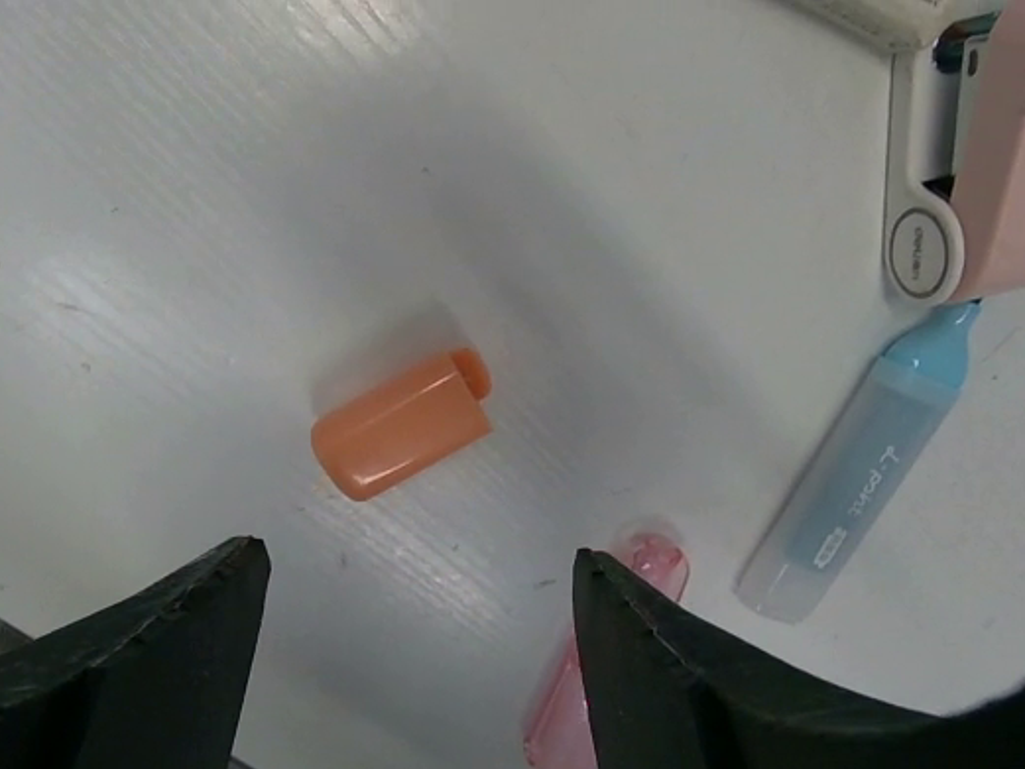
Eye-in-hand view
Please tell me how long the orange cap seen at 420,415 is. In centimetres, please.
Looks like 4.7 centimetres.
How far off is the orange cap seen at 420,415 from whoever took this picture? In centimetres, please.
Roughly 18.0 centimetres.
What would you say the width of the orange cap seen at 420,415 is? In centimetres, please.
Around 2.2 centimetres across.
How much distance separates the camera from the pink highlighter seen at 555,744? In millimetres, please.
It's about 235 millimetres away.
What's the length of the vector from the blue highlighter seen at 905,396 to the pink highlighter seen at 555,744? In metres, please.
~0.138 metres
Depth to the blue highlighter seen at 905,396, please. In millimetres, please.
Its depth is about 195 millimetres.
